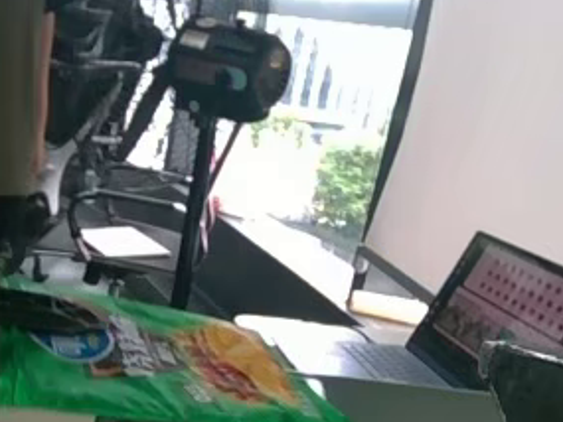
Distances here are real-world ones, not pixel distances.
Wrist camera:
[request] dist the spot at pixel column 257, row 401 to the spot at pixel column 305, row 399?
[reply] 3.4cm.
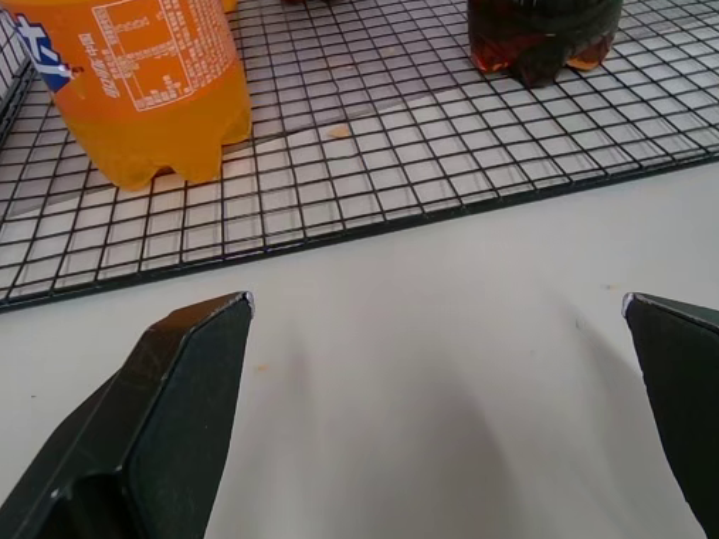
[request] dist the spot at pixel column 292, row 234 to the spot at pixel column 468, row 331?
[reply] 7.2cm.
